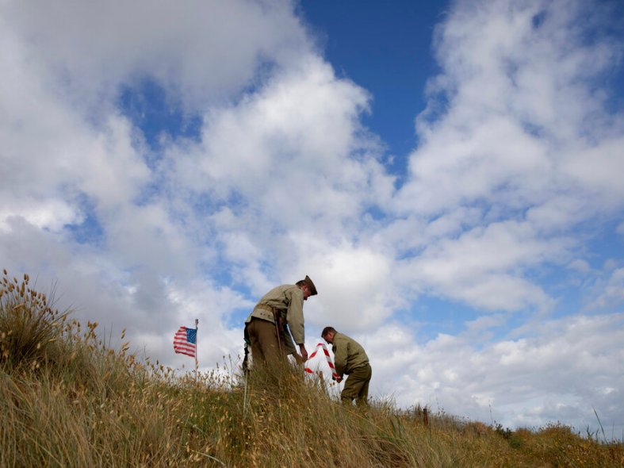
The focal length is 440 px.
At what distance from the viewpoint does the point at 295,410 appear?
17.1ft

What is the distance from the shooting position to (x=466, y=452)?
5181 mm

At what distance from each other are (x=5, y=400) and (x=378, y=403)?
5.08m

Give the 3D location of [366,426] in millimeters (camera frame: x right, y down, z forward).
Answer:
(652, 2295, 5158)

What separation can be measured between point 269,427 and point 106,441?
1.87 m

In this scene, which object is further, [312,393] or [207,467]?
[312,393]

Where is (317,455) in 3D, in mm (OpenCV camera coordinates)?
(53, 2079, 4062)

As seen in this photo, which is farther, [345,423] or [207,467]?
[345,423]

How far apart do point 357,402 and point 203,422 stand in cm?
331

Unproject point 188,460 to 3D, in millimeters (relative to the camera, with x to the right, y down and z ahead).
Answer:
(-994, 1828, 3515)

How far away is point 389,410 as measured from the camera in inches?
252

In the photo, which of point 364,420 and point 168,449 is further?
point 364,420

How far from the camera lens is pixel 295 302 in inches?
280

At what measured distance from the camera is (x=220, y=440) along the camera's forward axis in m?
3.84

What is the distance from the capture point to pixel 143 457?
3403 mm

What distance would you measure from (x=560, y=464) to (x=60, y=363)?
33.0 ft

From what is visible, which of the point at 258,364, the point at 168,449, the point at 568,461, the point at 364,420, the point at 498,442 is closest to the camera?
the point at 168,449

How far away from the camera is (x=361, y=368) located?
9.54 meters

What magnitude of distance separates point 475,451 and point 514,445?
28.2 ft

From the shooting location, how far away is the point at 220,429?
416cm

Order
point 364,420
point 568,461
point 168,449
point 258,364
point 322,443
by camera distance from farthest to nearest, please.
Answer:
point 568,461, point 258,364, point 364,420, point 322,443, point 168,449

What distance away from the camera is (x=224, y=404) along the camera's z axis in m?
5.84

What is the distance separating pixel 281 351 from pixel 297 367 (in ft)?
1.99
